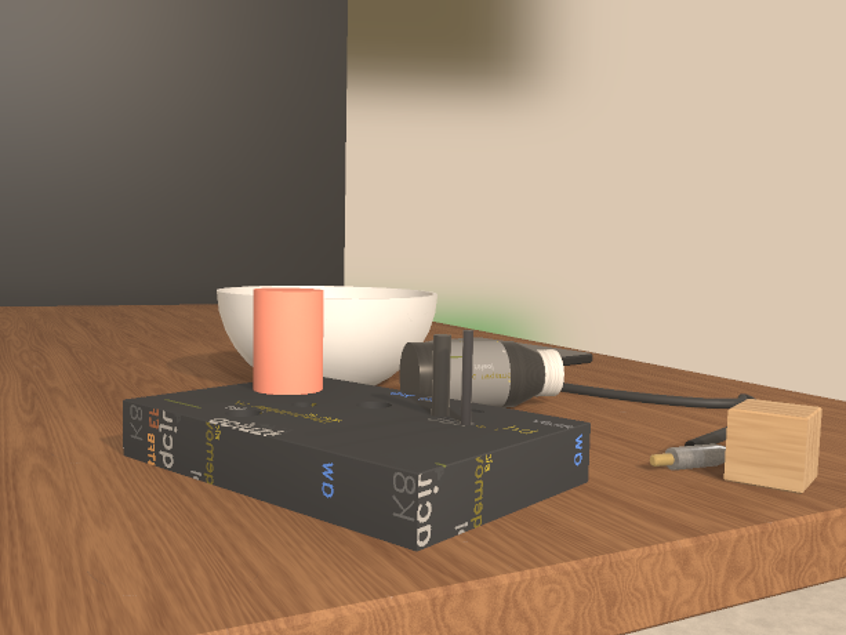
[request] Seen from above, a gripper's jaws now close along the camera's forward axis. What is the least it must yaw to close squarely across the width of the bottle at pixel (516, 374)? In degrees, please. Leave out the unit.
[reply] 18
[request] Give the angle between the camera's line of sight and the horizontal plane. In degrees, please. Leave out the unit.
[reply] 5
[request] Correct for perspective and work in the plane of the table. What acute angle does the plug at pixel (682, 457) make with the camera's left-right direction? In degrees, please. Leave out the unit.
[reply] 22
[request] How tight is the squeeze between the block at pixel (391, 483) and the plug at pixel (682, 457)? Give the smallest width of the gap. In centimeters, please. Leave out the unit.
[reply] 4
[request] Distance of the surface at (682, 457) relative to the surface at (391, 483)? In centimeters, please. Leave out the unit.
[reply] 16
